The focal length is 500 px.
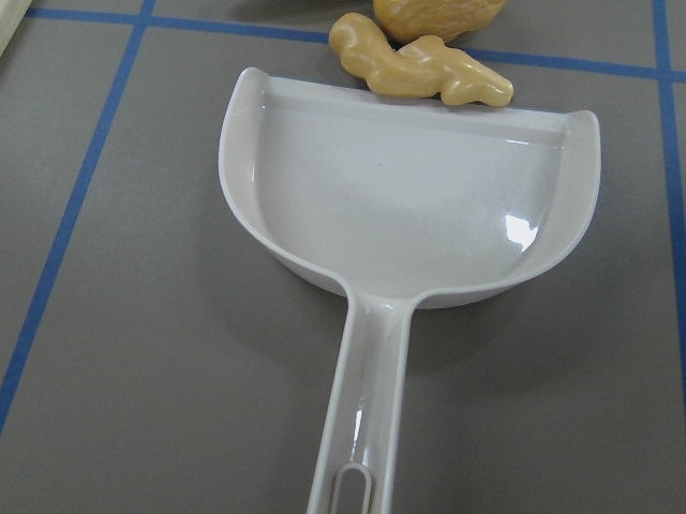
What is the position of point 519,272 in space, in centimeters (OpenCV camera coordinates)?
(10.6, 0.8, 30.1)

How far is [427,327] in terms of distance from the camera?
0.302m

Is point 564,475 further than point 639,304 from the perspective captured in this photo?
No

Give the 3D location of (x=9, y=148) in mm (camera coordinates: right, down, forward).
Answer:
(-238, -80, 353)

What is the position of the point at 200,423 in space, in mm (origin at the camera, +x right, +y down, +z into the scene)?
(-82, 94, 286)

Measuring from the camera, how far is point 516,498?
26.9 centimetres

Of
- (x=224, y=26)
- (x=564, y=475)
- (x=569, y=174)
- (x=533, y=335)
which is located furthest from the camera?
(x=224, y=26)

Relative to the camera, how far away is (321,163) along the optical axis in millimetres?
340

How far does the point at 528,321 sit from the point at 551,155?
0.118m

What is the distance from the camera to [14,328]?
12.14 inches

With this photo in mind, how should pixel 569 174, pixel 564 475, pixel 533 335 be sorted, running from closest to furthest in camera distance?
1. pixel 564 475
2. pixel 533 335
3. pixel 569 174

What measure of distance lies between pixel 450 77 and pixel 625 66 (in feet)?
0.448

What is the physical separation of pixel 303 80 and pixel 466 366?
23.0 cm

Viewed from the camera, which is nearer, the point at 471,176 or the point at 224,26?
the point at 471,176

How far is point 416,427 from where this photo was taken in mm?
282

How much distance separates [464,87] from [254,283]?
0.631ft

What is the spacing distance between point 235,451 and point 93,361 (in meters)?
0.103

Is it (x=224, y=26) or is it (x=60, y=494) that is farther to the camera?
(x=224, y=26)

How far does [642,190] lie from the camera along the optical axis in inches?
12.96

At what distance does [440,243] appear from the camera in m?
0.318

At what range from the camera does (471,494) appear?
10.63 inches

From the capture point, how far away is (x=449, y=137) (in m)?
0.344

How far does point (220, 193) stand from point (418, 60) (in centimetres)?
16.3
